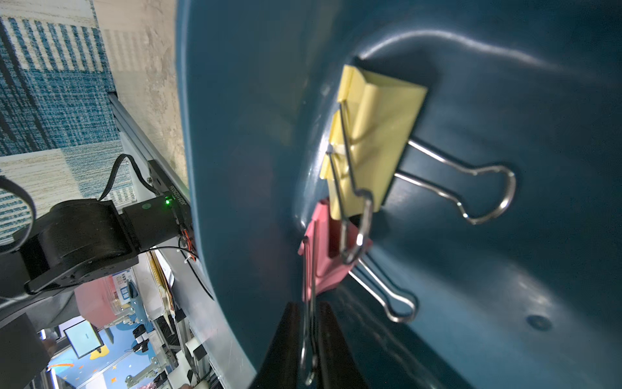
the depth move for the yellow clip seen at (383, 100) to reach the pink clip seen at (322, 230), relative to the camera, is farther
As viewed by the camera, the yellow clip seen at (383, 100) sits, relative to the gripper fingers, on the right.
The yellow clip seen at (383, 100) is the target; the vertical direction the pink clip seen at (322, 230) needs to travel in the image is up.
